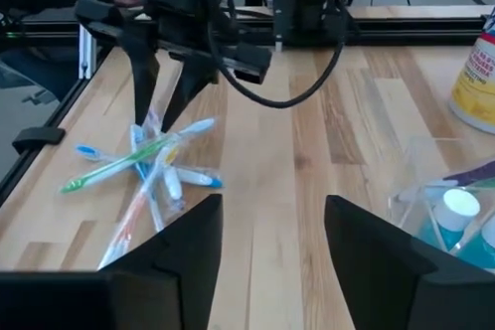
Compared with the fingertips, the toothbrush at 198,127 sits off to the side by 2.6 in left.
The approach-axis offset between the TCP and the toothbrush at 198,127 is 11.2 in.
